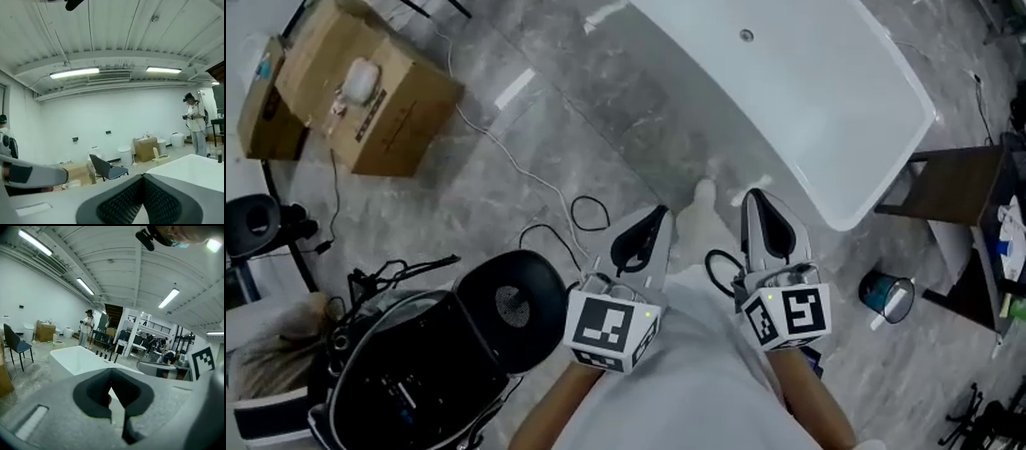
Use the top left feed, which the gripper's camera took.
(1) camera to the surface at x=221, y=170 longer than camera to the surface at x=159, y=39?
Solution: No.
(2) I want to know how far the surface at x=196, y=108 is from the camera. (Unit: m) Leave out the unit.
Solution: 1.73
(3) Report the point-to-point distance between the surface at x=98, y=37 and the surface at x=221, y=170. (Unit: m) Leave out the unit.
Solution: 2.80
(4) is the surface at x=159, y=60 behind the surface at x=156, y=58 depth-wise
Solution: Yes.
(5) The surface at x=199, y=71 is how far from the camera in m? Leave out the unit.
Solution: 2.78
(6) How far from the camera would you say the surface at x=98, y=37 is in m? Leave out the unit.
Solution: 1.92
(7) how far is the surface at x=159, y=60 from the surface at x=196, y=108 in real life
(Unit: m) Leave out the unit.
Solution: 1.80
